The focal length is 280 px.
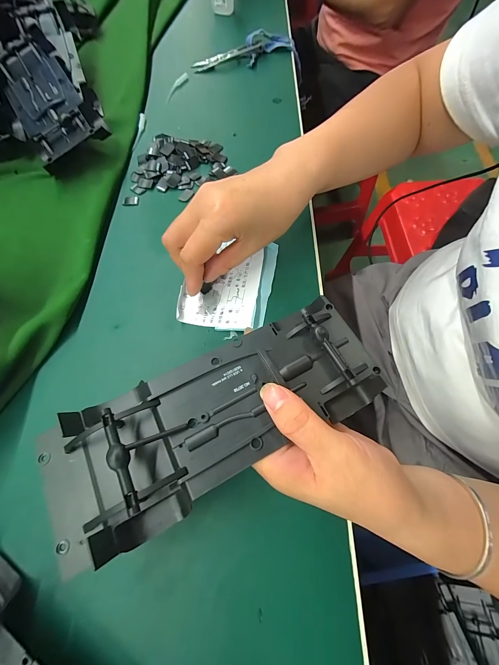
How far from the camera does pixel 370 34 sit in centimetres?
57.4

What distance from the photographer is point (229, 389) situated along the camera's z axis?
0.533 feet

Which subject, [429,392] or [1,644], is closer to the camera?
[1,644]

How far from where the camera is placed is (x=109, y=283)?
0.814 feet

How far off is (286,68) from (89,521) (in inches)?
21.67

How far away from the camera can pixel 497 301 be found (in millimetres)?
188

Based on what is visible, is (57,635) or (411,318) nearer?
(57,635)

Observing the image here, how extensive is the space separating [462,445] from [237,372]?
0.910ft

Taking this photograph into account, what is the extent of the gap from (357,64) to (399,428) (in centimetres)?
80.7

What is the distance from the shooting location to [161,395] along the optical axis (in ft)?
0.522

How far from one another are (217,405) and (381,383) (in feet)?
0.334

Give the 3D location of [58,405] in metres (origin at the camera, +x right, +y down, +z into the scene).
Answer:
(-0.135, 0.052, 0.201)

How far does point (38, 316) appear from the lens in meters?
0.225

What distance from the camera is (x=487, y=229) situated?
0.189m

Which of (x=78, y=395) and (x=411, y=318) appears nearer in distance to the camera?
(x=78, y=395)

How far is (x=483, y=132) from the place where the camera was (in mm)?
205

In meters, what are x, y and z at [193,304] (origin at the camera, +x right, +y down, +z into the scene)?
(-0.048, -0.024, 0.238)

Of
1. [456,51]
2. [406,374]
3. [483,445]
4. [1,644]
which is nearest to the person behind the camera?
[1,644]

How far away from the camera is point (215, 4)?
0.416 meters

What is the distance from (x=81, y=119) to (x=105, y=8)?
15.84 inches

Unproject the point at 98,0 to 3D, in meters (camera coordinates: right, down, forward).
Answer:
(-0.254, -0.558, 0.454)

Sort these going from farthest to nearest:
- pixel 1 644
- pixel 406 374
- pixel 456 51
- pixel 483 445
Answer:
pixel 406 374, pixel 483 445, pixel 456 51, pixel 1 644

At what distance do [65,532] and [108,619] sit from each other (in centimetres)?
6.9
